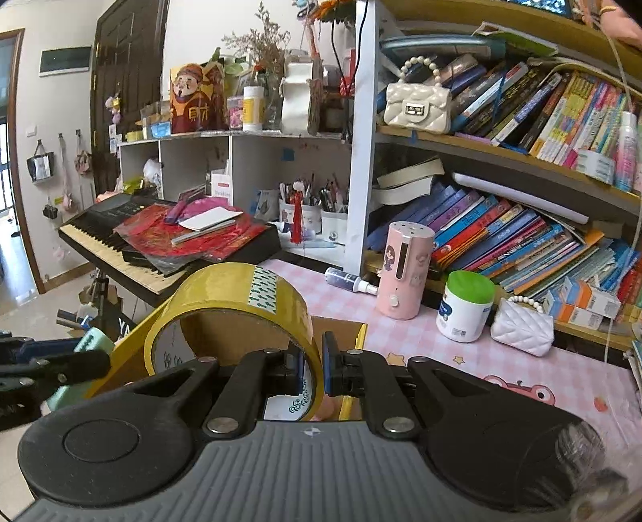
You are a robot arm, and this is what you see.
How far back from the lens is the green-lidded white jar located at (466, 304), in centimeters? 42 centimeters
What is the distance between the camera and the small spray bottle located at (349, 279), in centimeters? 59 centimeters
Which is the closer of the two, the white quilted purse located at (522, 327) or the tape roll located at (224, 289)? the tape roll
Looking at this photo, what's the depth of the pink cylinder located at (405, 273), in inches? 19 inches
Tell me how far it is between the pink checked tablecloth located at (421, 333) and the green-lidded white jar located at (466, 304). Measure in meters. 0.10 meters
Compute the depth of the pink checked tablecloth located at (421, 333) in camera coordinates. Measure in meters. 0.48 meters
